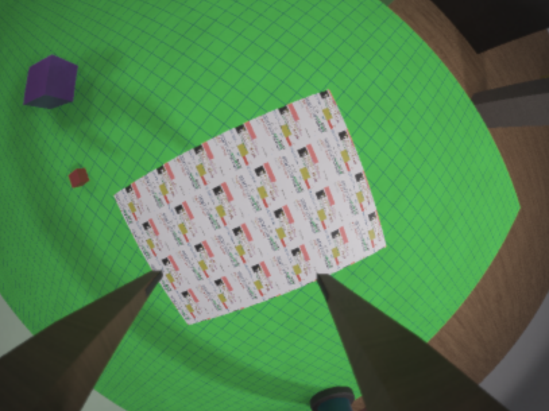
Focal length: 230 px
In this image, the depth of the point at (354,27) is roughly 8.9 inches.
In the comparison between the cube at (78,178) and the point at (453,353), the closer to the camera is the cube at (78,178).
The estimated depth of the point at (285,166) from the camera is 10.0 inches.
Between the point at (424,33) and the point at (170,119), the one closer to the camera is the point at (170,119).
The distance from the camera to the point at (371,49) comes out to 9.1 inches.
